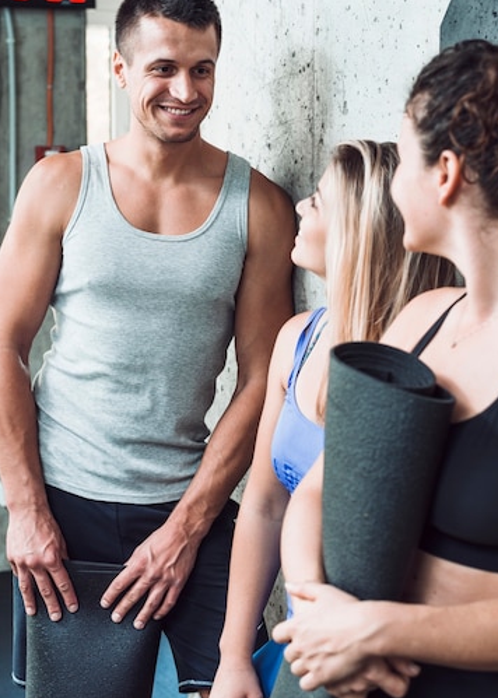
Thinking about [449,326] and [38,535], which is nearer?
[449,326]

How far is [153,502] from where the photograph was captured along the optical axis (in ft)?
6.52

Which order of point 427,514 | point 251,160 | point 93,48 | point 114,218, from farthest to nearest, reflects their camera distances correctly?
point 93,48 → point 251,160 → point 114,218 → point 427,514

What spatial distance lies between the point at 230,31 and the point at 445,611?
169 cm

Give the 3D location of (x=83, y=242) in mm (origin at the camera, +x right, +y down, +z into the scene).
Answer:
(-305, -196, 1930)

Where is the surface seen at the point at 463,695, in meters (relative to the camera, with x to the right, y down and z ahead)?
(0.22, 0.35, 1.07)

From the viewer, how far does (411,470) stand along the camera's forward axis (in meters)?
1.01

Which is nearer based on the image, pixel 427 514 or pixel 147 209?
pixel 427 514

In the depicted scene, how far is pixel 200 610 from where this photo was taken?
197cm

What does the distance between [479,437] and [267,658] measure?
0.74 metres

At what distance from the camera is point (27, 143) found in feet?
12.8

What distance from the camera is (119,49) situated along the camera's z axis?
2.01 metres

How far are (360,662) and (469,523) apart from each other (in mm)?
170

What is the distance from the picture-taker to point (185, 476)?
2017 millimetres

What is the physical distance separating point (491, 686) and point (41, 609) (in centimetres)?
114

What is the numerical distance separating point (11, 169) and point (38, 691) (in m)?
2.36

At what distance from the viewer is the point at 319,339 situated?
157 centimetres

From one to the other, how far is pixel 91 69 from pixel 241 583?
4.35 metres

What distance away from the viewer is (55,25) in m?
3.87

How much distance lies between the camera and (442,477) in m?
1.04

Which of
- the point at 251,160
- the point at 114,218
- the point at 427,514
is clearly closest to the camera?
the point at 427,514

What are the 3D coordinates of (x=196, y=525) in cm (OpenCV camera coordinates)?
(-10, 33, 196)

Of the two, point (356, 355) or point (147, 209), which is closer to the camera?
point (356, 355)
